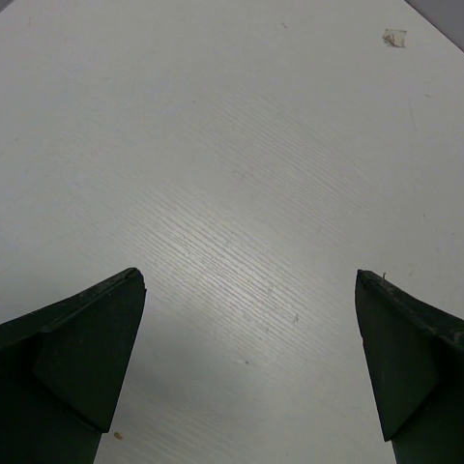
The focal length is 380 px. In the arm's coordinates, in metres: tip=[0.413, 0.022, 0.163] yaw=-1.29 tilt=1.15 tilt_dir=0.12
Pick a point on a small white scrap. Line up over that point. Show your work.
Small white scrap: pixel (394, 38)
Going straight down, the gripper lands at: (189, 301)
Error right in the image ≈ 0.195 m
Error up in the image ≈ 0.273 m
Image right, in the arm's axes = (cos(yaw), sin(yaw)) = (cos(-1.29), sin(-1.29)) = (0.277, -0.961)
Image up, in the arm's axes = (-sin(yaw), cos(yaw)) = (0.961, 0.277)
Move = error right × image right + error up × image up = 0.195 × (0.277, -0.961) + 0.273 × (0.961, 0.277) = (0.316, -0.112) m
Target = tip + move = (0.413, 0.022) + (0.316, -0.112) = (0.729, -0.090) m
Distance to move = √(0.316² + (-0.112)²) = 0.335 m
Already lined up (within 0.02 m)? 0.335 ≥ 0.02, so no
